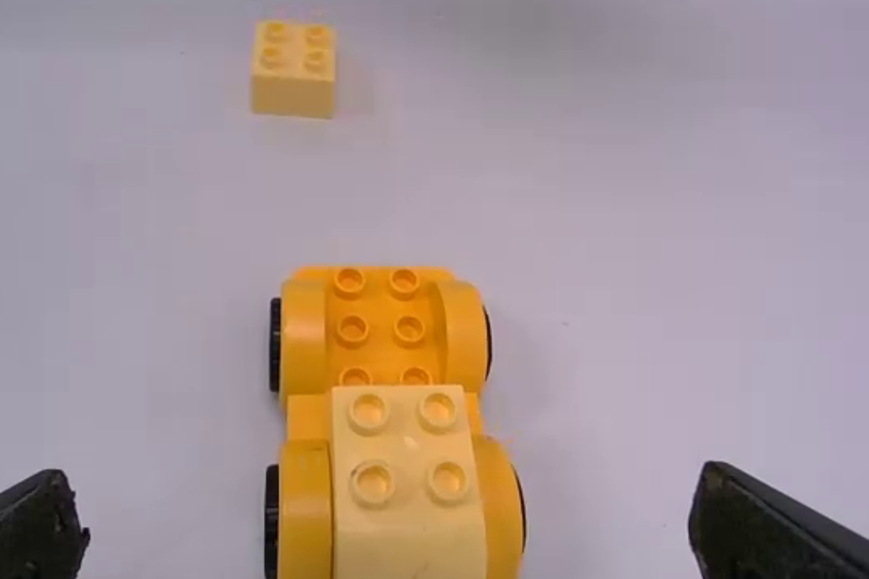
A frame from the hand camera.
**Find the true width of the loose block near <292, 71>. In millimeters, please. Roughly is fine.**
Something like 33 mm.

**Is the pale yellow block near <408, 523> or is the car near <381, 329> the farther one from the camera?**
My answer is the car.

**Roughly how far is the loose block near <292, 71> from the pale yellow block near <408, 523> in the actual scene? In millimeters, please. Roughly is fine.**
Just about 173 mm.

